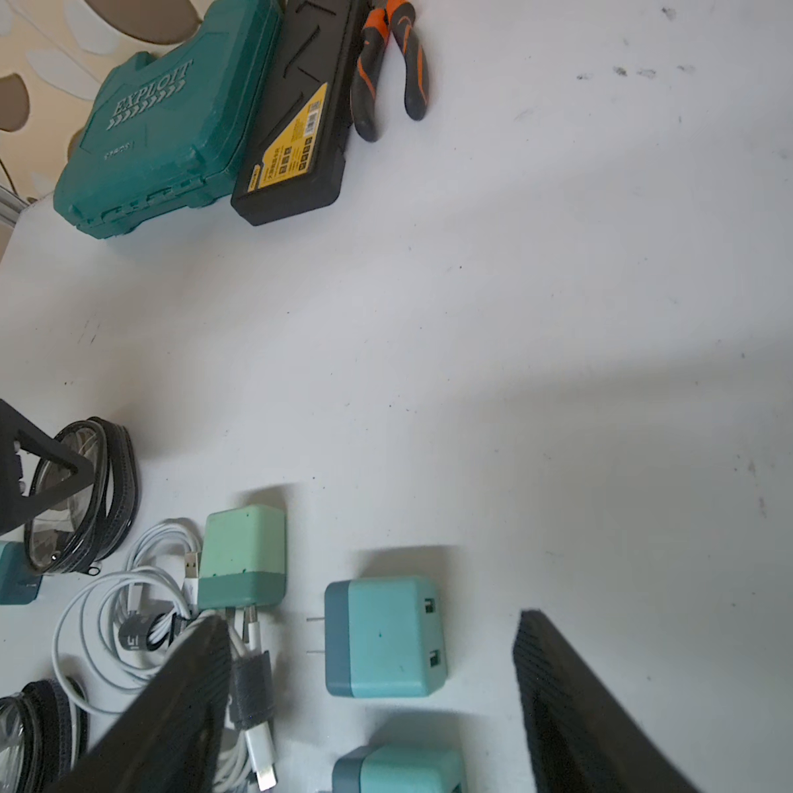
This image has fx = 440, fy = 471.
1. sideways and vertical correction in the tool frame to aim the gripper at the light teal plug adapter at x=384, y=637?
right: 0.008 metres; down: 0.075 metres
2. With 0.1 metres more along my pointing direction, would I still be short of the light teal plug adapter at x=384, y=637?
no
